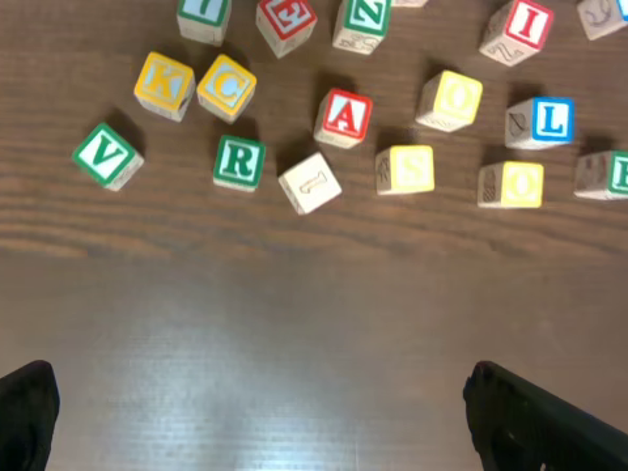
[request] What lateral correction lines the TCP up with the block at (309, 182) (cm)? Answer in JSON. Use signs: + is left.
[reply] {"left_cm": -3.4}
[request] How far to the left or right of where the gripper is pointing is the yellow cube at (404, 161) (cm)? Answer in JSON. Count left as positive.
[reply] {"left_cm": -9.9}
[request] Estimate the distance between the camera and the block at (309, 182). Use cm. Answer in JSON.
[reply] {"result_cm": 28.1}
[request] how far forward along the gripper's axis is the yellow cube at (404, 161) relative to the finger tips
Use cm. Answer in JSON.
[reply] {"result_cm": 20.9}
